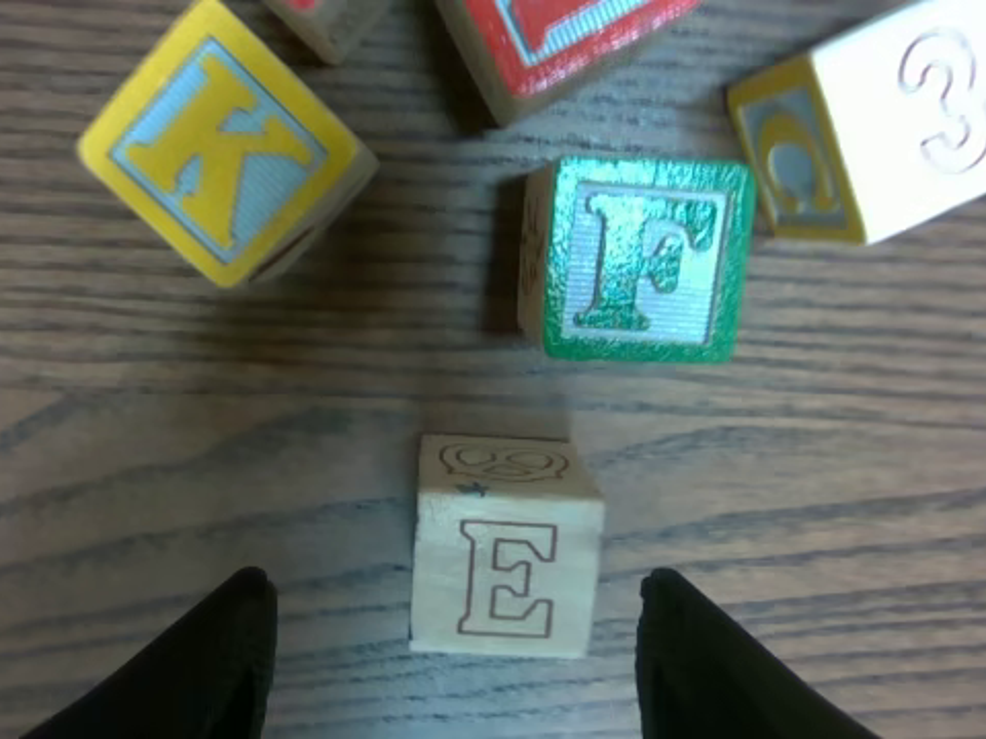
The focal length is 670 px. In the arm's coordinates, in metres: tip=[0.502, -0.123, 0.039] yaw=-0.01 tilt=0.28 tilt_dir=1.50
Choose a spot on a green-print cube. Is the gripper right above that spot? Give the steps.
Green-print cube: at (635, 222)
Going straight down, the gripper lands at: (440, 569)
Error right in the picture ≈ 0.026 m
Error up in the picture ≈ 0.055 m
Picture right, in the arm's axes = (cos(yaw), sin(yaw)) = (cos(-0.01), sin(-0.01)) = (1.000, -0.010)
Picture up, in the arm's axes = (-sin(yaw), cos(yaw)) = (0.010, 1.000)
Move = error right · picture right + error up · picture up = 0.026 · (1.000, -0.010) + 0.055 · (0.010, 1.000) = (0.027, 0.055) m
Target = tip + move = (0.502, -0.123) + (0.027, 0.055) = (0.529, -0.068) m
Distance to move = √(0.027² + 0.055²) = 0.061 m
Lined up (within 0.02 m)? 0.061 ≥ 0.02, so no
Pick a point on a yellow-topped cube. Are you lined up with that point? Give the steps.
Yellow-topped cube: at (220, 150)
Going straight down, the gripper lands at: (440, 569)
Error right in the picture ≈ -0.032 m
Error up in the picture ≈ 0.064 m
Picture right, in the arm's axes = (cos(yaw), sin(yaw)) = (cos(-0.01), sin(-0.01)) = (1.000, -0.010)
Picture up, in the arm's axes = (-sin(yaw), cos(yaw)) = (0.010, 1.000)
Move = error right · picture right + error up · picture up = -0.032 · (1.000, -0.010) + 0.064 · (0.010, 1.000) = (-0.031, 0.064) m
Target = tip + move = (0.502, -0.123) + (-0.031, 0.064) = (0.471, -0.059) m
Distance to move = √((-0.031)² + 0.064²) = 0.071 m
Lined up (within 0.02 m)? 0.071 ≥ 0.02, so no
